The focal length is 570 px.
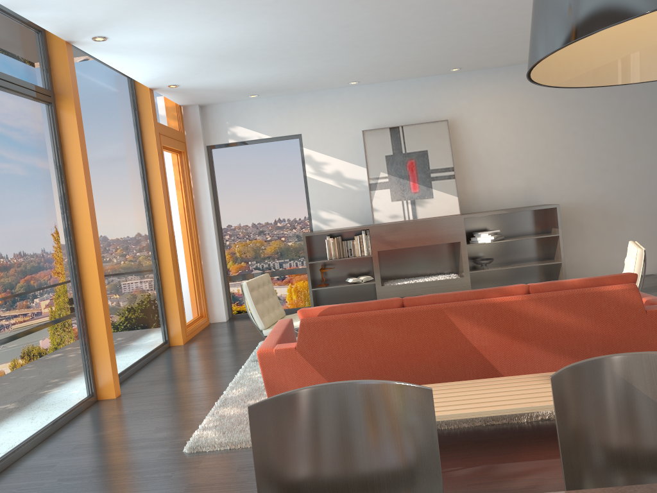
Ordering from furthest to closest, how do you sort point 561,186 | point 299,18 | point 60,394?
1. point 561,186
2. point 299,18
3. point 60,394

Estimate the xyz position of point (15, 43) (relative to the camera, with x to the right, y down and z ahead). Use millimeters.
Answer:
(-2464, -1561, 4482)

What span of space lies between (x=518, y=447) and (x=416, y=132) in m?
5.48

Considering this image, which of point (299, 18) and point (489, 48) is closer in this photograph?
point (299, 18)

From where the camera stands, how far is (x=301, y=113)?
819 centimetres

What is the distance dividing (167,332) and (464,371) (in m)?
4.48

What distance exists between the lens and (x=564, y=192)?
8066mm

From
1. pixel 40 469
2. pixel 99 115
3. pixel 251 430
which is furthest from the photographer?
pixel 99 115

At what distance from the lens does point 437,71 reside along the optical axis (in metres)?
7.81

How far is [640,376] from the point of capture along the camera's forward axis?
151cm

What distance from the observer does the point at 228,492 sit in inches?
120

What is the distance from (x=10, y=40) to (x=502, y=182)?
20.3 ft

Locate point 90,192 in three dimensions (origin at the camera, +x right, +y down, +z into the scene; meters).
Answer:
(-2.11, -0.43, 5.02)

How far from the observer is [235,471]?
330cm

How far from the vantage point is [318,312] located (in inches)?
139

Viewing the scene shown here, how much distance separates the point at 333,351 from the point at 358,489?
6.39 feet

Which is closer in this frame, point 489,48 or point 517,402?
point 517,402

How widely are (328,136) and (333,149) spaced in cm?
20

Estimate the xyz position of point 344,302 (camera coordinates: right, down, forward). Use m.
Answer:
(0.23, 0.88, 8.17)

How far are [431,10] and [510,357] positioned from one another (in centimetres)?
334

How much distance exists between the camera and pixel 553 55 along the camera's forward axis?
928mm

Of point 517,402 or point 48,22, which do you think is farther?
point 48,22

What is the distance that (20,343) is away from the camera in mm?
4102
